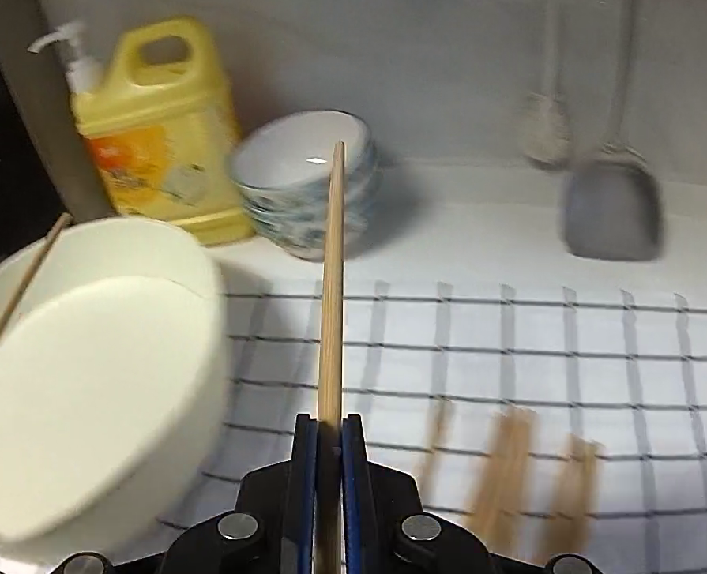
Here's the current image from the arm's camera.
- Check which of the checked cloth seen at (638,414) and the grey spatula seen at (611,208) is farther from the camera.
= grey spatula
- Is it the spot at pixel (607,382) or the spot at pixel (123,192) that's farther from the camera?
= spot at pixel (123,192)
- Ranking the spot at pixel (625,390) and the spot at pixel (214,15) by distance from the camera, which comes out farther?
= spot at pixel (214,15)
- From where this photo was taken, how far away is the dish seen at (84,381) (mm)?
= 322
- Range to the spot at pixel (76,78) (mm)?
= 346
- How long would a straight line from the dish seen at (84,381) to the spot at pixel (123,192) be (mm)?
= 184
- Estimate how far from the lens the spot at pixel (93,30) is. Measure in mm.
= 388
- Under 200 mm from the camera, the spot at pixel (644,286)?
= No
